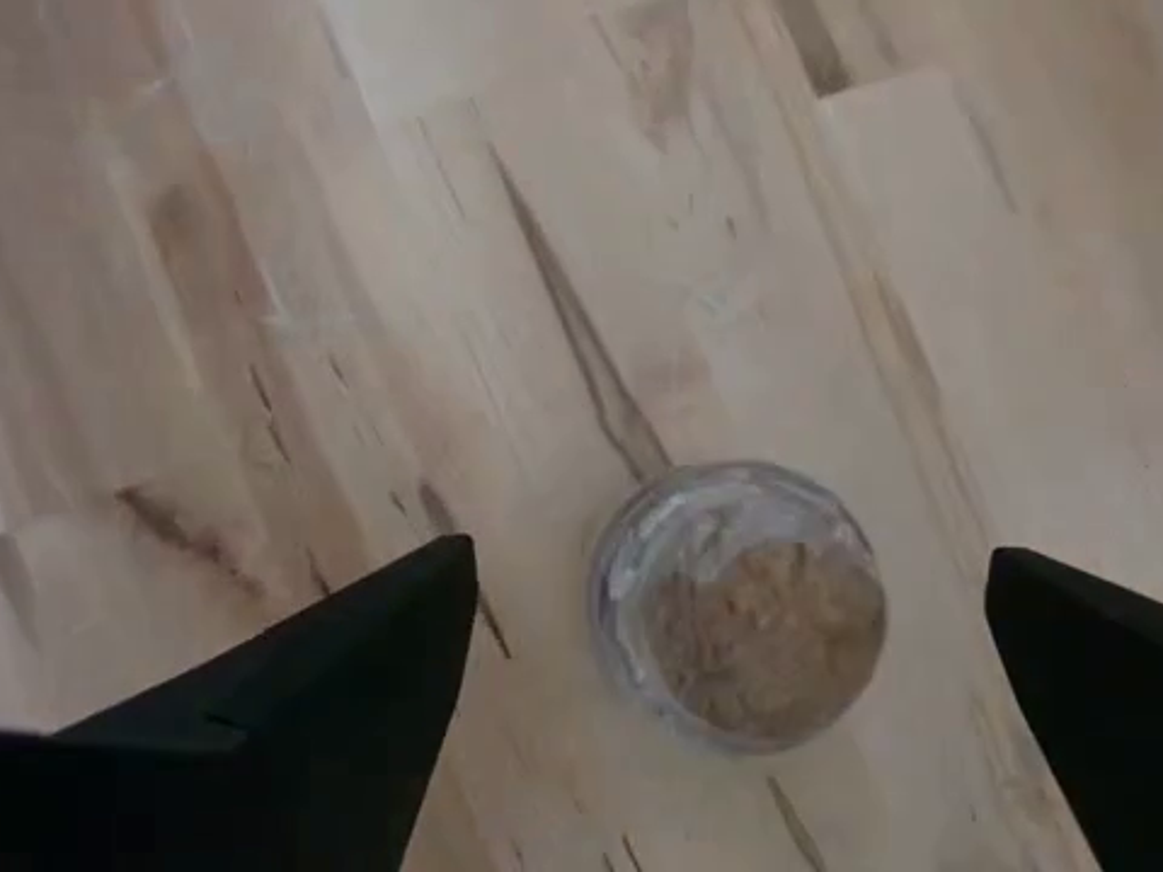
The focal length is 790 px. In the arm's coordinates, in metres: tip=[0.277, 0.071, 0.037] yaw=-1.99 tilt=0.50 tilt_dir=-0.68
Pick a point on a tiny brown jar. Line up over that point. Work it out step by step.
Tiny brown jar: pixel (737, 606)
Going straight down, the gripper lands at: (738, 576)
Gap right in the picture ≈ -0.003 m
Gap up in the picture ≈ -0.003 m
Picture right, in the arm's axes = (cos(yaw), sin(yaw)) = (cos(-1.99), sin(-1.99)) = (-0.407, -0.913)
Picture up, in the arm's axes = (-sin(yaw), cos(yaw)) = (0.913, -0.407)
Move = gap right · picture right + gap up · picture up = -0.003 · (-0.407, -0.913) + (-0.003) · (0.913, -0.407) = (-0.002, 0.004) m
Goal = tip + move = (0.277, 0.071) + (-0.002, 0.004) = (0.275, 0.075) m
Distance to move = √((-0.002)² + 0.004²) = 0.004 m
Lined up before the move (within 0.02 m)? 0.004 < 0.02, so yes
